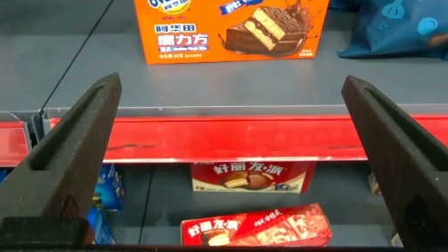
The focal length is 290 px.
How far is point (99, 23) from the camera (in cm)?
38.7
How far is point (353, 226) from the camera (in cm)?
59.0
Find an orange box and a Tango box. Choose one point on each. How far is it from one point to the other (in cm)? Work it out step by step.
Orange box: pixel (231, 3), depth ≈ 26.7 cm
Tango box: pixel (294, 226), depth ≈ 47.5 cm
Difference across the image ≈ 32.6 cm
Depth difference = 47.5 − 26.7 = 20.8 cm
Distance = √(difference across the image² + depth difference²) = √(32.6² + 20.8²) = 38.7 cm
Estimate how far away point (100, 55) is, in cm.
32.2
